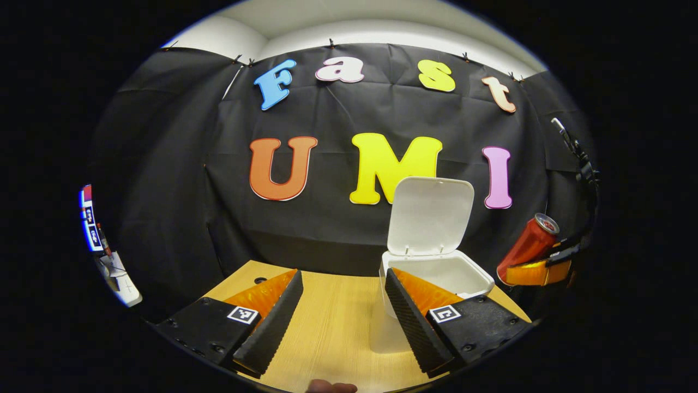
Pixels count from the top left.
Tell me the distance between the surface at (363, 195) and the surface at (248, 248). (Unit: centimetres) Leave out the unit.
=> 55.7
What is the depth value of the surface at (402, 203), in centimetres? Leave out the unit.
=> 31.3
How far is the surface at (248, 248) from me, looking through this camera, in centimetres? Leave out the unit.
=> 63.8
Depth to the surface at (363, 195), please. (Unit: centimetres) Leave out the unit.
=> 60.1
